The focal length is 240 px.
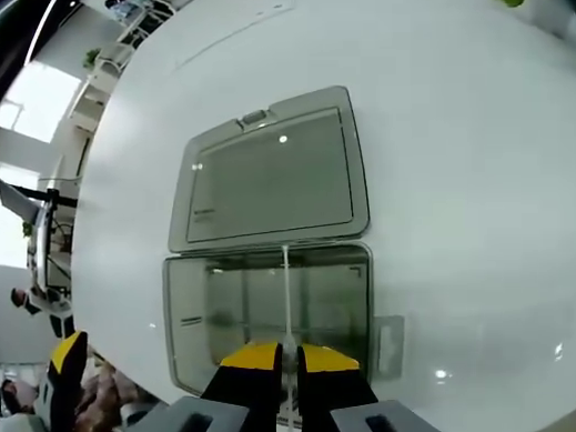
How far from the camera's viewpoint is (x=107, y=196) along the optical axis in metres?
0.373

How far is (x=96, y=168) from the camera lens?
46.7cm

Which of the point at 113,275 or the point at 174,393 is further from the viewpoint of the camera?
the point at 113,275

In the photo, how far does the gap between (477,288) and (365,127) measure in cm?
14.6

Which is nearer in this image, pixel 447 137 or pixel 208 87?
pixel 447 137

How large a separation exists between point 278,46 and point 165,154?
20.8cm

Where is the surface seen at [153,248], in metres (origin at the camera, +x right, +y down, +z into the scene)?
(-0.167, 0.036, 0.256)

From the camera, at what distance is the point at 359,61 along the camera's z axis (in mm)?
189

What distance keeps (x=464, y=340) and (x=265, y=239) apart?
0.507ft

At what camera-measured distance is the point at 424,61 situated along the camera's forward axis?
15.9cm

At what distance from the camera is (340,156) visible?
145mm

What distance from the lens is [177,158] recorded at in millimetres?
271

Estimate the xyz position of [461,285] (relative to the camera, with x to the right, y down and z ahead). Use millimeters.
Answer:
(114, 43, 119)

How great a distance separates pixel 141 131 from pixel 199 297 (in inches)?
13.31

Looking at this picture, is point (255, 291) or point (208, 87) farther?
point (208, 87)

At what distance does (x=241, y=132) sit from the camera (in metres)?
0.191

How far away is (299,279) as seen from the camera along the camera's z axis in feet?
0.551

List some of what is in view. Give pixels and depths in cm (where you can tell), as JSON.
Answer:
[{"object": "divider", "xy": [285, 285]}, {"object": "box", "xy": [171, 323], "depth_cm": 16.2}]
